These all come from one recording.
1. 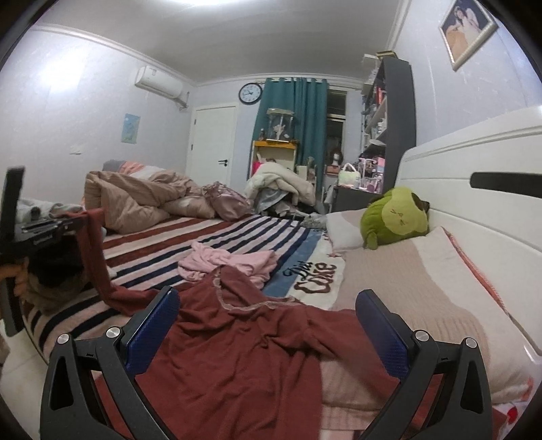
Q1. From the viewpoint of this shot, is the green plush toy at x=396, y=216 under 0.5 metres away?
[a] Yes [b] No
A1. [b]

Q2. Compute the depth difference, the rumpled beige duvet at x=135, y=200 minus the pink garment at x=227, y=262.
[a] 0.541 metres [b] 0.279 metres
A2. [b]

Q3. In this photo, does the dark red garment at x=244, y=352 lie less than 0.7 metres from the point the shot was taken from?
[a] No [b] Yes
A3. [b]

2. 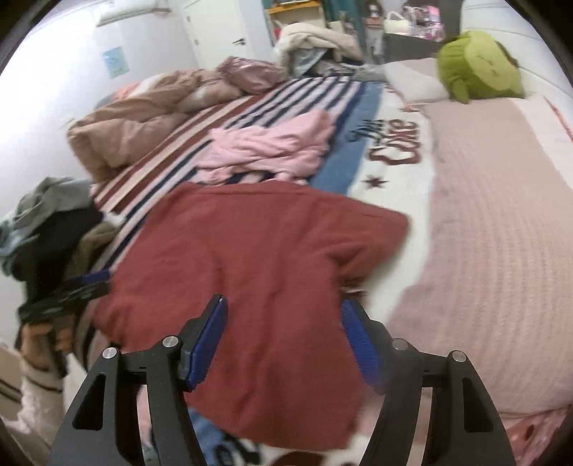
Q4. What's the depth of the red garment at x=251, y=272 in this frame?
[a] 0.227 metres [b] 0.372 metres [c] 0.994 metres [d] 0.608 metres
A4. [a]

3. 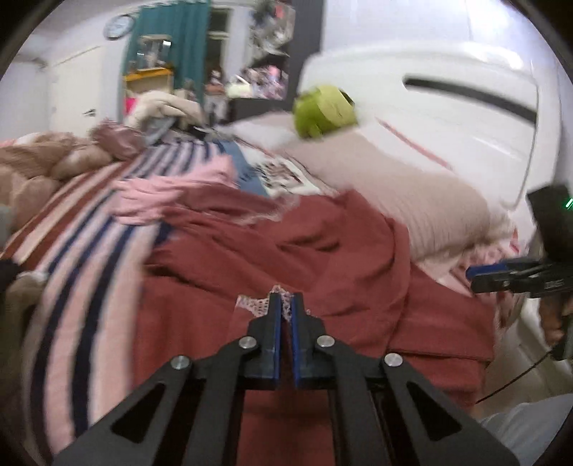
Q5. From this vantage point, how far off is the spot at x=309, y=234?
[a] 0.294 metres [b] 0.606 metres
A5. [a]

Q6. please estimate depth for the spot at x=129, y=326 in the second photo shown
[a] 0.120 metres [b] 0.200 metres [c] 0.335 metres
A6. [b]

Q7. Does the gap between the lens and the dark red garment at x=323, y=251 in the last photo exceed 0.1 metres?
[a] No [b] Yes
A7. [b]

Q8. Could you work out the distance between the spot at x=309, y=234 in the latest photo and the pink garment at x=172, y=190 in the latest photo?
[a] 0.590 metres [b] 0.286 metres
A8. [b]

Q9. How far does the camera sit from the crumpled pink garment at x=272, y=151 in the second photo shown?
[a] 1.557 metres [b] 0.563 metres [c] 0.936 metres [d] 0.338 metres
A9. [d]

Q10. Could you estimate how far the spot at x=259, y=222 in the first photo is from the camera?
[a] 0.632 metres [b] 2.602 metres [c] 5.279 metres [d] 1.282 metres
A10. [d]

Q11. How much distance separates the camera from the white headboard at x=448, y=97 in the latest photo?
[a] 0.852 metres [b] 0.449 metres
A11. [b]

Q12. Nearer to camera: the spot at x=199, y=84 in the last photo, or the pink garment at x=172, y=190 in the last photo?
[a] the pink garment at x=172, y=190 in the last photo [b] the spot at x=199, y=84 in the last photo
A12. [a]

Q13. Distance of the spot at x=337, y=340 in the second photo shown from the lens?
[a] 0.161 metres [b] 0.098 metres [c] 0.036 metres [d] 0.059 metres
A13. [a]

